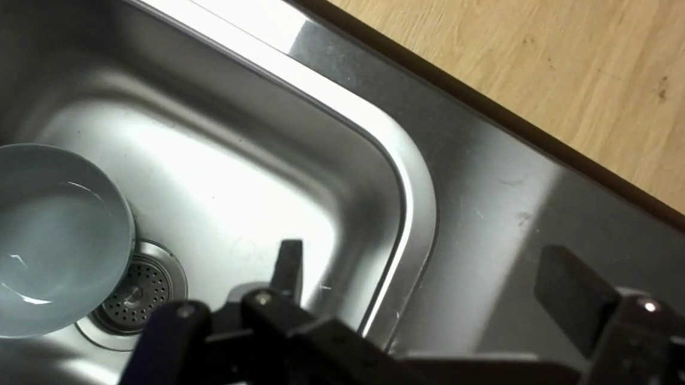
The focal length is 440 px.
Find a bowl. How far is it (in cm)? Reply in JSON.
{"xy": [32, 240], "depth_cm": 46.9}
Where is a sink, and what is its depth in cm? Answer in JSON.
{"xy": [418, 186], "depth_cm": 39.3}
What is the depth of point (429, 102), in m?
0.418
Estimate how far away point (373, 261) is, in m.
0.446
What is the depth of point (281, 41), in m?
0.404
